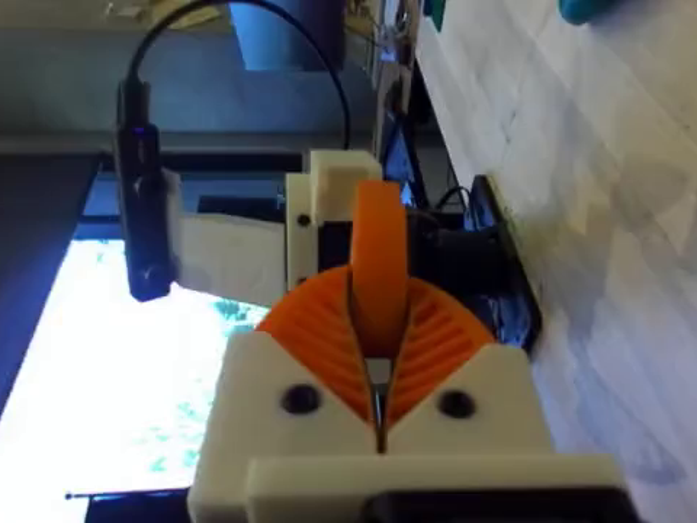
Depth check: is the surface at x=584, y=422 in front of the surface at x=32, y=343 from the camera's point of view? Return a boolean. True
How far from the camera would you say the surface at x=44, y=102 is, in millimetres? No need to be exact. 3332 millimeters
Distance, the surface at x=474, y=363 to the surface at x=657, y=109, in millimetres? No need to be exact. 208 millimeters
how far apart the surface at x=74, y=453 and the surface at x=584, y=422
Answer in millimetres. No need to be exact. 2683 millimeters
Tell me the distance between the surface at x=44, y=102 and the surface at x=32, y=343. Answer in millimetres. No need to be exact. 1555 millimeters
